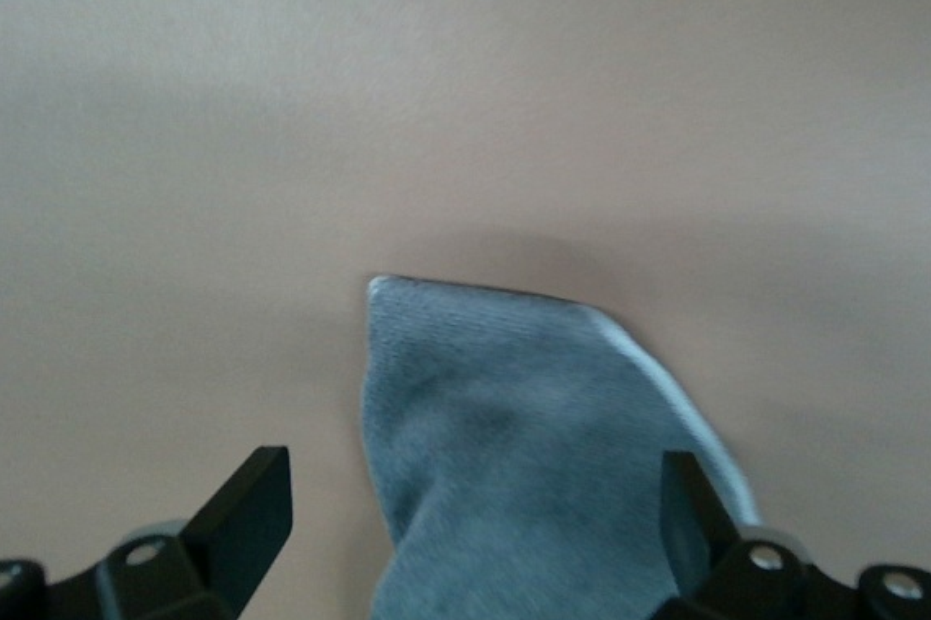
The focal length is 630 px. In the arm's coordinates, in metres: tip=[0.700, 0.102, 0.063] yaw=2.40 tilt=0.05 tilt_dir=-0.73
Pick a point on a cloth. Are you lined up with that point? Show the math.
Cloth: at (521, 421)
Going straight down, the gripper lands at: (499, 385)
Gap right in the image ≈ 0.009 m
Gap up in the image ≈ -0.014 m
Image right, in the arm's axes = (cos(yaw), sin(yaw)) = (cos(2.40), sin(2.40)) = (-0.737, 0.675)
Image up, in the arm's axes = (-sin(yaw), cos(yaw)) = (-0.675, -0.737)
Move = gap right · image right + gap up · image up = 0.009 · (-0.737, 0.675) + (-0.014) · (-0.675, -0.737) = (0.003, 0.016) m
New position = tip + move = (0.700, 0.102) + (0.003, 0.016) = (0.703, 0.118) m
Length of the move = √(0.003² + 0.016²) = 0.016 m
Lined up (within 0.02 m)? 0.016 < 0.02, so yes
